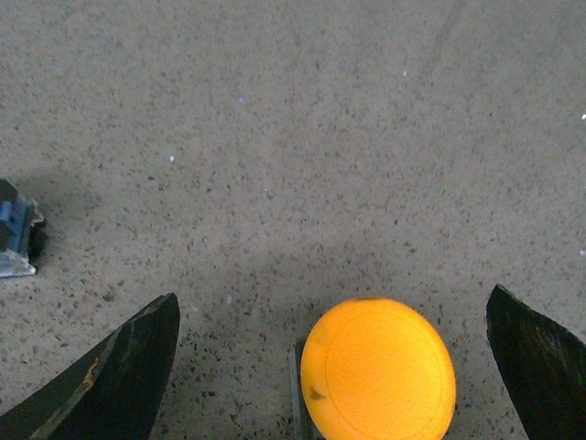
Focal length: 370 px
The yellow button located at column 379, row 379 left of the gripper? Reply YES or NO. NO
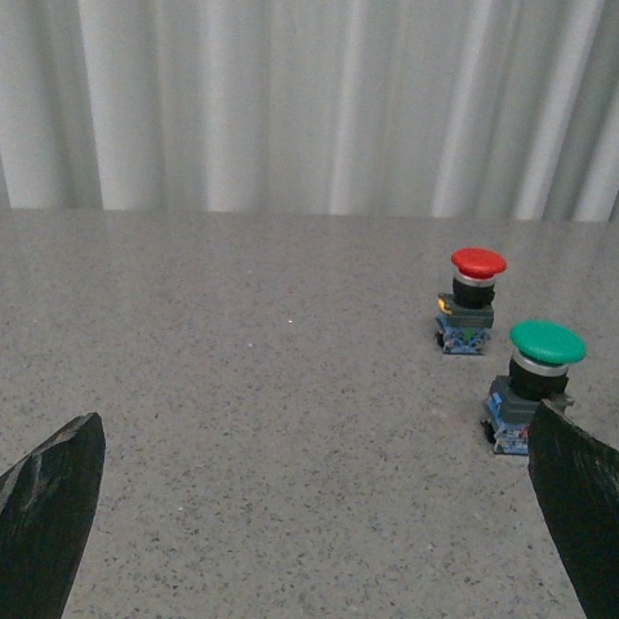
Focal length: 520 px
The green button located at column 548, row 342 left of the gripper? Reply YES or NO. NO
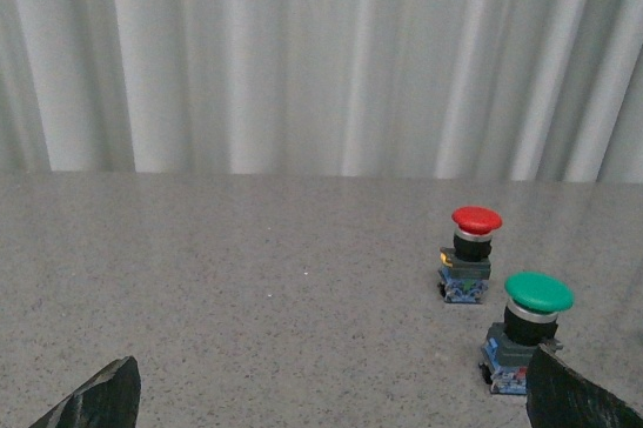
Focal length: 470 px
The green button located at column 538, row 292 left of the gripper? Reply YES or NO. NO
